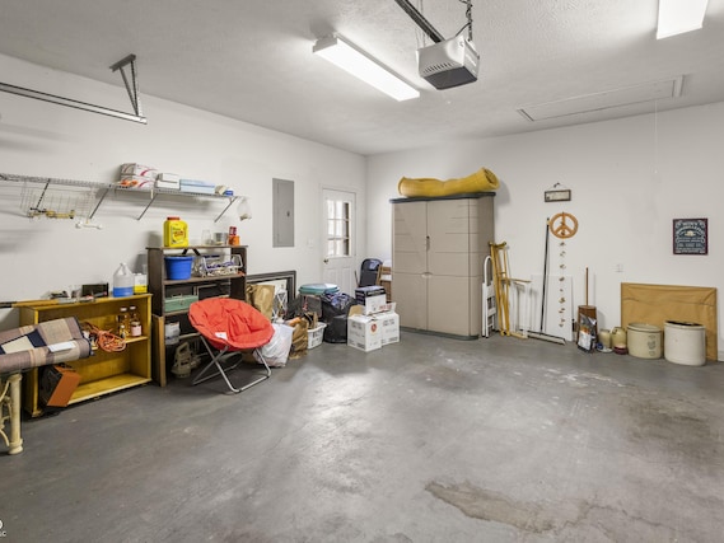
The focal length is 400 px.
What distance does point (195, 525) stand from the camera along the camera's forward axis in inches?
79.5

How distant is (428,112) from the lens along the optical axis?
15.9ft

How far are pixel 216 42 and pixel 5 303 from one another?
2692 mm

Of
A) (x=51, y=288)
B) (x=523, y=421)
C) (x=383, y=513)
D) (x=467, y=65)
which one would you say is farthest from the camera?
(x=51, y=288)

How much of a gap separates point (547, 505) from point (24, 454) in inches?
129

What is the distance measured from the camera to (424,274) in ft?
19.6

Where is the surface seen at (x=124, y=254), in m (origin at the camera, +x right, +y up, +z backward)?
(-2.40, 0.17, -4.14)

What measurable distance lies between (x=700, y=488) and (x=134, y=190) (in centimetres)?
497

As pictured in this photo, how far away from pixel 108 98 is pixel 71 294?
1.92 m

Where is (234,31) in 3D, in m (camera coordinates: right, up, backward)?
(-0.93, 1.77, -2.98)

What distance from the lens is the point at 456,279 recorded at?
5644 mm

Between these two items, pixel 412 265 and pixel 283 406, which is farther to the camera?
pixel 412 265

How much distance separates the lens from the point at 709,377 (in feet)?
13.0

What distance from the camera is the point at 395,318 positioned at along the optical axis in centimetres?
543

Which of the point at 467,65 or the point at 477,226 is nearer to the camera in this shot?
the point at 467,65

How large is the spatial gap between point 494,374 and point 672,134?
3.61 m

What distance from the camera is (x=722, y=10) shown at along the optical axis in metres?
2.63

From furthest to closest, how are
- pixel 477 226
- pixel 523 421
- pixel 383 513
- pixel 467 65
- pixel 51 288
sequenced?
1. pixel 477 226
2. pixel 51 288
3. pixel 523 421
4. pixel 467 65
5. pixel 383 513

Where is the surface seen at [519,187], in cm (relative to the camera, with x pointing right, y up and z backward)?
(232, 123, -581)

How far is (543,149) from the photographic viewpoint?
5585 millimetres

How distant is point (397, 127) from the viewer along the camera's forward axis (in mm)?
5502

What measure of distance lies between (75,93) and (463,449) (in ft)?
14.7

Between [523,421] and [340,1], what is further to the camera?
[523,421]
